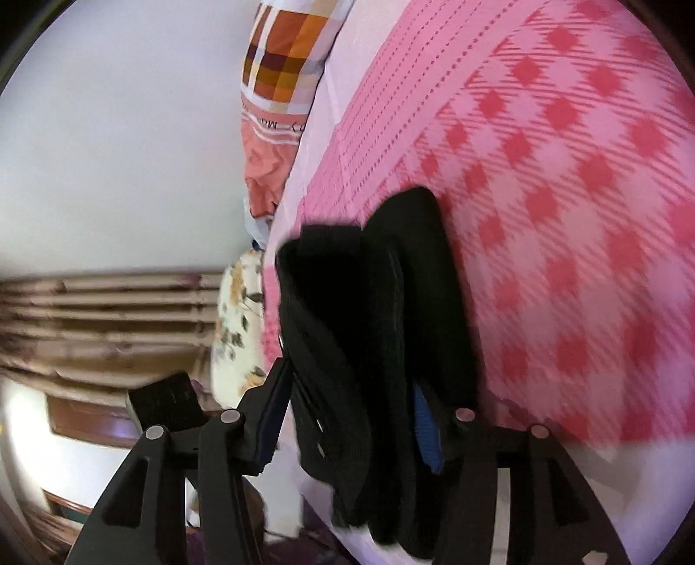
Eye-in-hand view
From this vantage point, how far off is the spot at (243, 384) in m? Round it. Reply in plain English.

I'd say 0.88m.

Which is nearer to the camera, would you say: the spot at (477, 325) or the spot at (208, 98)? Reply in plain English.

Looks like the spot at (477, 325).

Which is the more distant of the spot at (272, 265) and the spot at (514, 107)? Reply in plain English.

The spot at (272, 265) is the more distant one.

I'd like to know the distance between the spot at (514, 107) and the spot at (190, 405). (Unit: m) Round it. Reply in plain English.

About 0.36m.

